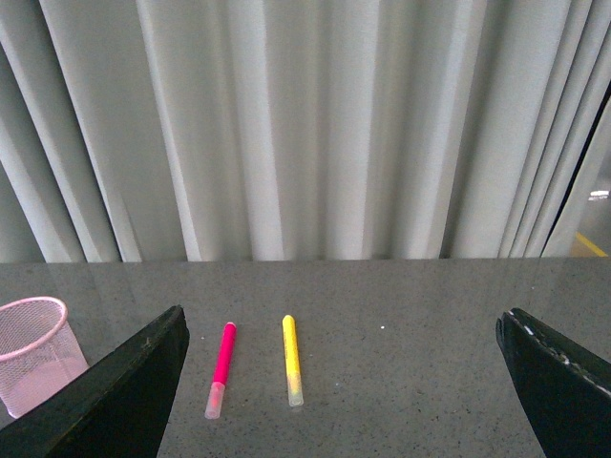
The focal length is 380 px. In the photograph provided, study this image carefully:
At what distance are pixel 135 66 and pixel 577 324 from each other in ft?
2.365

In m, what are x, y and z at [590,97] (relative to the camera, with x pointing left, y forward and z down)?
(-0.385, 0.509, -0.184)

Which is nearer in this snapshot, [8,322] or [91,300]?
[8,322]

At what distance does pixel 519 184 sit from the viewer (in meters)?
0.589

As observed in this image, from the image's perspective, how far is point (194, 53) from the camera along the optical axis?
1.732 ft

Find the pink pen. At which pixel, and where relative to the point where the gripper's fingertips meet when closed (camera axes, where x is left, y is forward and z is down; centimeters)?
[221,370], offset (10.6, 33.6, 13.5)

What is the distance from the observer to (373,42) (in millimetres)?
481

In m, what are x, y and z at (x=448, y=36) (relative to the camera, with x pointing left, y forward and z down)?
(-0.184, 0.489, -0.256)

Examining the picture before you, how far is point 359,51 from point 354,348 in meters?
0.388

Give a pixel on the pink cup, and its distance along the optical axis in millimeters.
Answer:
(32, 353), 354 millimeters

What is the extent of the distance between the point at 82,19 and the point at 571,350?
60.5 centimetres

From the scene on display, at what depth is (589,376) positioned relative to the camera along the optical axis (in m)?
0.071

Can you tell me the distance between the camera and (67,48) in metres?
0.478

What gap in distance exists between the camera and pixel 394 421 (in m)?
0.390

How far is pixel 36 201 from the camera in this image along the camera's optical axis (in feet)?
1.949

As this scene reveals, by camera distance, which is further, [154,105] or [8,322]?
[154,105]

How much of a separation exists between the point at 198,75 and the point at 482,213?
0.496 m

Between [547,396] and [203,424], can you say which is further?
[203,424]

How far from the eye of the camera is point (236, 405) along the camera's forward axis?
1.336ft
